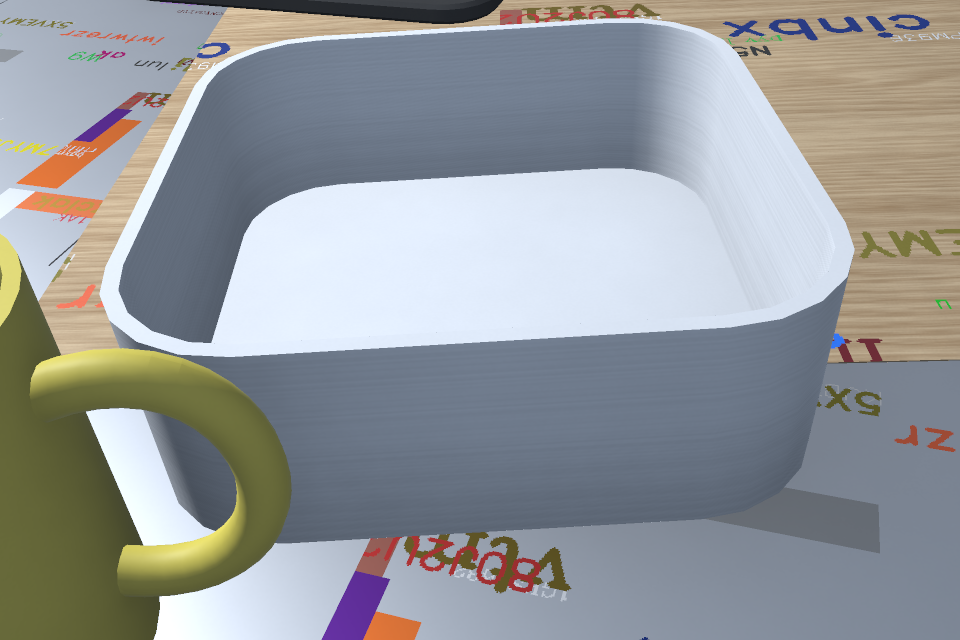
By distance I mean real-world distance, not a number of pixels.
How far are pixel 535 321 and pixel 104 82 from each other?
0.272 m

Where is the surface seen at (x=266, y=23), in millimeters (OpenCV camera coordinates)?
(-110, -153, 479)

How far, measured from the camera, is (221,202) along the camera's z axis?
0.290 metres

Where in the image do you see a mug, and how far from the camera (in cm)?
[77, 497], 16.6 cm

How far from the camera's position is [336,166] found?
1.097 ft

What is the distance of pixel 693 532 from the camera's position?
0.698 feet

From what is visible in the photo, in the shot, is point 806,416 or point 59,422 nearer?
point 59,422

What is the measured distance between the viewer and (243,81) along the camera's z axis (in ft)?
0.987

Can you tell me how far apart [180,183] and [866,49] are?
31.6 cm

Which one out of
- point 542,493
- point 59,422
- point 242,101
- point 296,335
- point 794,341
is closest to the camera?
point 59,422

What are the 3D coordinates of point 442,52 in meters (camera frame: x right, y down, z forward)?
(-0.013, -0.089, 0.309)

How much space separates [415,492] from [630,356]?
0.058m

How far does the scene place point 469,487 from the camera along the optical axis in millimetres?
205

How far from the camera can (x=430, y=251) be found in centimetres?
30.2

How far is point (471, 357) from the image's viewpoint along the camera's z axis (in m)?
0.182

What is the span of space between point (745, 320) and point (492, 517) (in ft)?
0.241

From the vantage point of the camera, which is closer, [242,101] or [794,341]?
[794,341]

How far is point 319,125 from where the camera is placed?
324 millimetres
